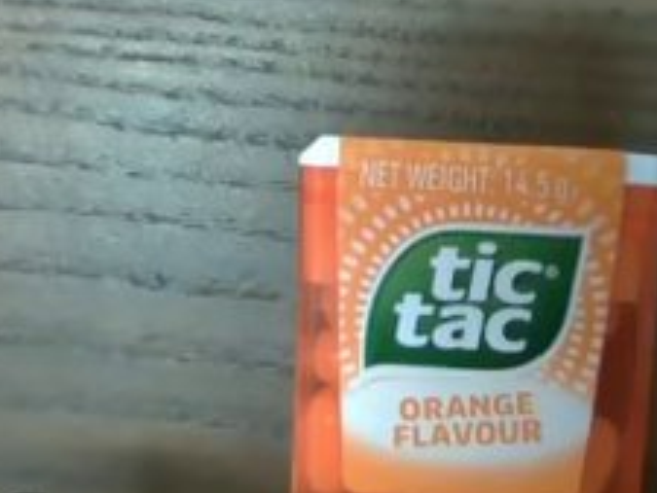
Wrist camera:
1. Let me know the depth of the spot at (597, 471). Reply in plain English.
Close to 0.086 m.
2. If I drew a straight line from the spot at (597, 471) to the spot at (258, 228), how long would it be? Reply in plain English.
Roughly 0.047 m.
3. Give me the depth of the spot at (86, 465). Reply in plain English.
It's 0.115 m away.
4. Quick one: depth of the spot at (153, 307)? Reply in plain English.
About 0.113 m.
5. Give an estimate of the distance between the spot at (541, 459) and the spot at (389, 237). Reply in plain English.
I'd say 0.025 m.
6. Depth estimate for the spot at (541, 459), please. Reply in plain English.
0.085 m, roughly.
